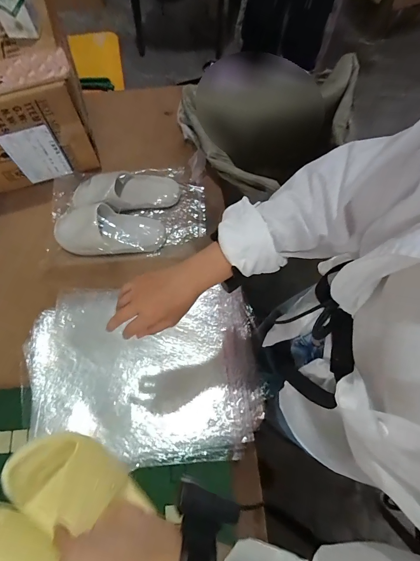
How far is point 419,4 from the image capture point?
1.67 meters

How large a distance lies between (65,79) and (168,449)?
0.72 metres

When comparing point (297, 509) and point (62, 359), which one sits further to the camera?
point (297, 509)

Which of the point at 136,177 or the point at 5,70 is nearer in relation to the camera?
the point at 5,70

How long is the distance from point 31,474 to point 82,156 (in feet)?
2.19

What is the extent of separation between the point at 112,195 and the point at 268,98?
52.7cm

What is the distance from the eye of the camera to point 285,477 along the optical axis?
3.137ft

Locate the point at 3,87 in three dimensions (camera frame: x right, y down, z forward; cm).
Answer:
(-38.1, -35.4, 55.3)

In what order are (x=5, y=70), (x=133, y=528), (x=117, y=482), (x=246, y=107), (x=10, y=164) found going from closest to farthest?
1. (x=133, y=528)
2. (x=117, y=482)
3. (x=5, y=70)
4. (x=10, y=164)
5. (x=246, y=107)

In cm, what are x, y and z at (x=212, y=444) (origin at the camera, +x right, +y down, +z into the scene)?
(0.3, 30.3, 56.3)

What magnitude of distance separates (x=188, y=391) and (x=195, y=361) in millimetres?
62

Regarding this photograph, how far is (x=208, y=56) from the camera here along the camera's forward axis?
5.617 feet

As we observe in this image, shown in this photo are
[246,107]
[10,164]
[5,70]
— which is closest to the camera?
[5,70]

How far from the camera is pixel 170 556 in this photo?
29.7 cm

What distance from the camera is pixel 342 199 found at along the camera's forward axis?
1.059ft

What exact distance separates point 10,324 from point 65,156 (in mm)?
408

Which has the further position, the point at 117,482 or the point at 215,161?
the point at 215,161

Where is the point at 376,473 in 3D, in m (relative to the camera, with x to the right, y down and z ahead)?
(0.135, 0.158, 0.254)

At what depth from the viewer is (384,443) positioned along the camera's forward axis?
0.792ft

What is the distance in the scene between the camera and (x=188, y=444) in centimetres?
55.9

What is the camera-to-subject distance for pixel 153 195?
2.474 ft

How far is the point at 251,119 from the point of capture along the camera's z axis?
949mm

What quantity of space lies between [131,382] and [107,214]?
37.5 cm
